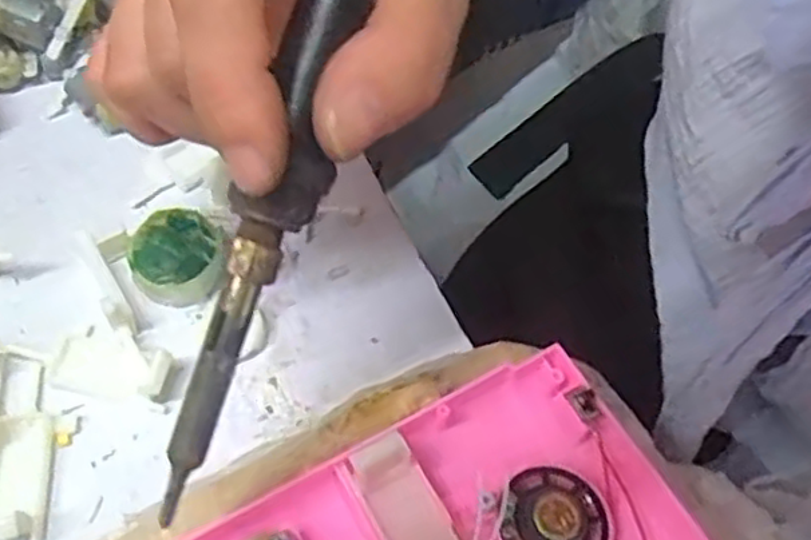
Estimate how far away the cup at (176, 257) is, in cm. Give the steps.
Opposite edges: (126, 254), (226, 254)
True size ≈ 3.6 cm
Apparent size = 226 − 126 = 100 px
Focal length ≈ 830 px
Distance = focal length × true size / apparent size = 830 × 3.6 / 100 = 29.9 cm
